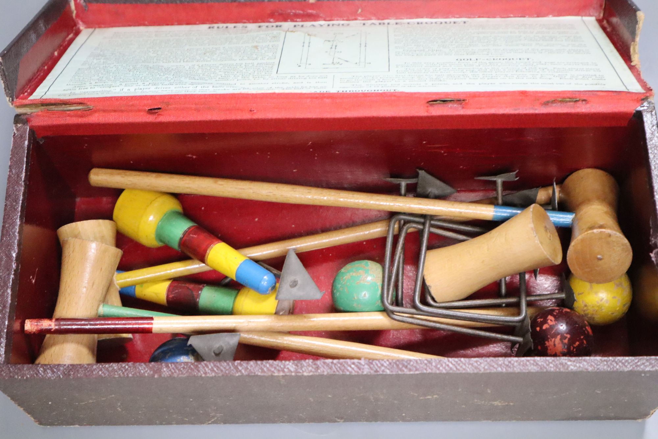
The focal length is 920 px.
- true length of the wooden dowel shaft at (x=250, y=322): 23.5 centimetres
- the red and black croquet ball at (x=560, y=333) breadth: 2.9 centimetres
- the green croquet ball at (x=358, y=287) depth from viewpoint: 44.9 centimetres
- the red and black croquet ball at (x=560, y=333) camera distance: 42.0 centimetres
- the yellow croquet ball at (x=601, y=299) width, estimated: 2.7 centimetres
